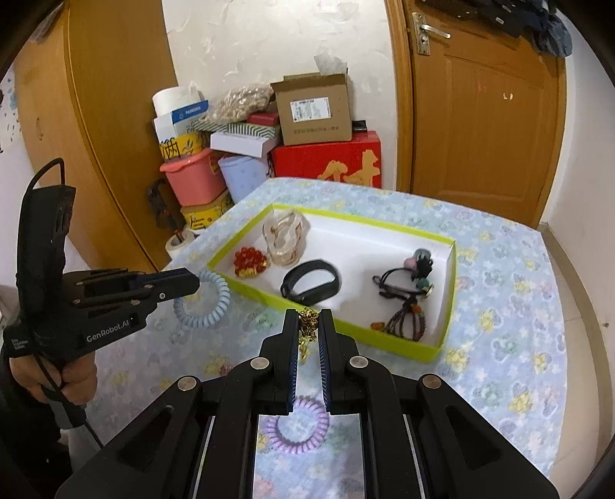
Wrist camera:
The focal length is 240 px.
Tell me if point <463, 230> is beyond 57 cm from the camera.

Nope

Checking: how far is point <402, 139> from my camera right now?

Approximately 81.6 cm

Is point <140, 274> more distant from the camera than 40 cm?

Nope

